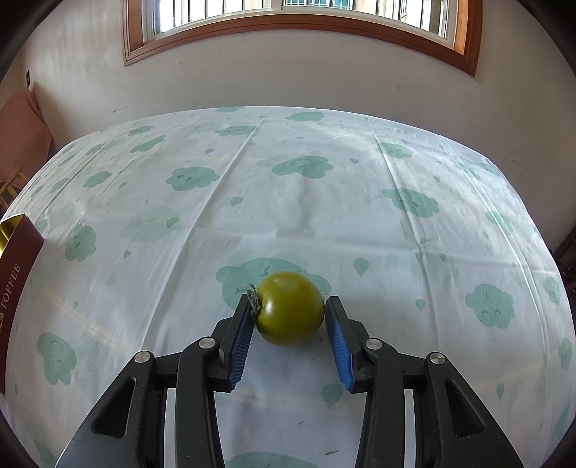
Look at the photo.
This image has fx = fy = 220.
What distance is the green tomato at (290,310) from the camera at?
(A) 14.7 centimeters
(B) 9.6 centimeters
(C) 6.2 centimeters
(D) 4.0 centimeters
Answer:
B
What distance is the surface at (349,230) from the camera at?
(A) 16.8 centimeters
(B) 11.2 centimeters
Answer:
A
What distance is the surface at (167,136) from the camera at?
(A) 18.2 centimeters
(B) 80.0 centimeters
(C) 29.8 centimeters
(D) 48.9 centimeters
Answer:
C
